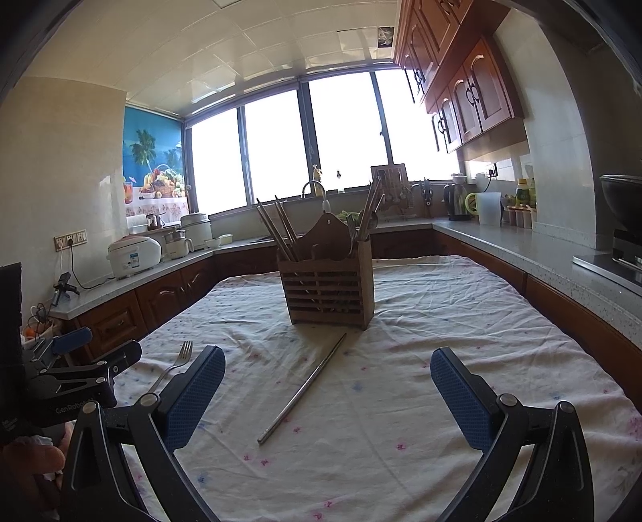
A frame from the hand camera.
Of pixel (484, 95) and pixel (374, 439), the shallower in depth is pixel (374, 439).
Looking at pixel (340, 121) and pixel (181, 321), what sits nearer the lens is pixel (181, 321).
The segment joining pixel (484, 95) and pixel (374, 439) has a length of 1.33 m.
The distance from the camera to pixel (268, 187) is 2.19 m.
